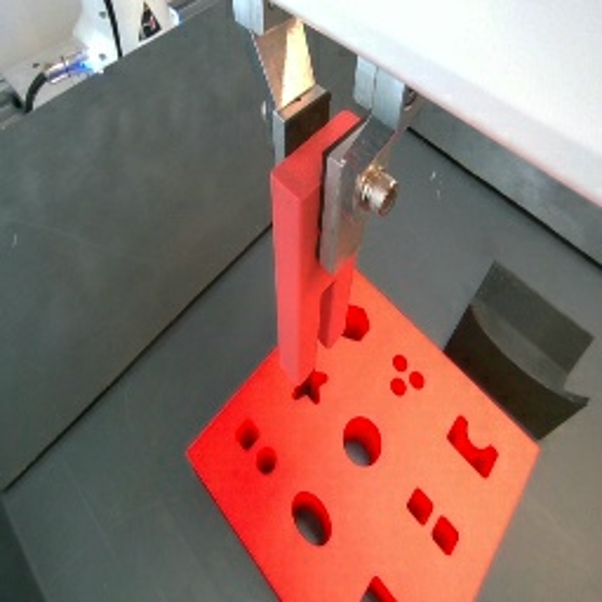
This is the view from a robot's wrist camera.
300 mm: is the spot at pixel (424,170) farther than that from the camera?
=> yep
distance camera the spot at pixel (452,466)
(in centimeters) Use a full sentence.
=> Measured from the camera, the spot at pixel (452,466) is 32.4 cm away.
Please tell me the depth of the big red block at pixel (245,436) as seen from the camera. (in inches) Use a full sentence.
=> Along the camera's viewing axis, the big red block at pixel (245,436) is 13.7 in out.
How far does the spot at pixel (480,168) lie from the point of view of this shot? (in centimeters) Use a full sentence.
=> From where the picture was taken, the spot at pixel (480,168) is about 54.8 cm away.
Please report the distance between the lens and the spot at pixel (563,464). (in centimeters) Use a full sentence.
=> The camera sees the spot at pixel (563,464) at a depth of 37.4 cm.
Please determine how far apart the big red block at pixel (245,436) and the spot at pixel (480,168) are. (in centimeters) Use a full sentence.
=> The vector from the big red block at pixel (245,436) to the spot at pixel (480,168) has a length of 45.5 cm.
